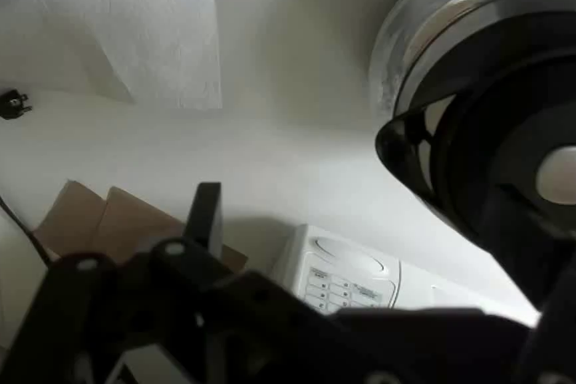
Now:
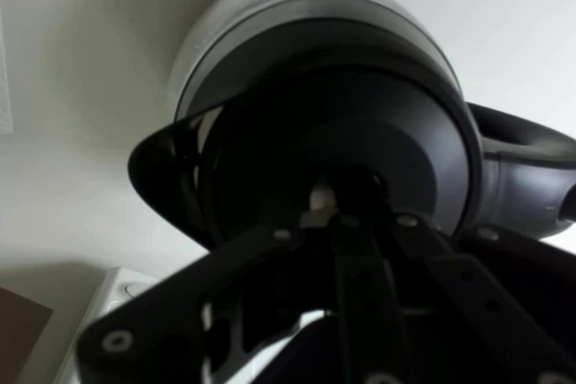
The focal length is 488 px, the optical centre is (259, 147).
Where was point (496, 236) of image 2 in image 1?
on the gripper
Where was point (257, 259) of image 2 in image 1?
on the gripper
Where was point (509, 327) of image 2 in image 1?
on the gripper
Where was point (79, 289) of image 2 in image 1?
[270, 240]
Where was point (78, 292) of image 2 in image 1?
[270, 243]
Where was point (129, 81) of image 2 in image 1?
[321, 63]
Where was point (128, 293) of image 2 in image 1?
[318, 246]
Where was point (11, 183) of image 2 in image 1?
[219, 151]
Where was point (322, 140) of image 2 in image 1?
[553, 122]
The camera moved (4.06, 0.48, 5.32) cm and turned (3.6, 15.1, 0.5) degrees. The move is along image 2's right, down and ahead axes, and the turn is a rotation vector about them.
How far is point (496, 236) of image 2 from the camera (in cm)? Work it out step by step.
In image 1: it moves with the camera, so can't triangulate
Depth ≈ 11.8 cm
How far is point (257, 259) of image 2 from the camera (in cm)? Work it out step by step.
In image 1: it moves with the camera, so can't triangulate
Depth ≈ 10.9 cm
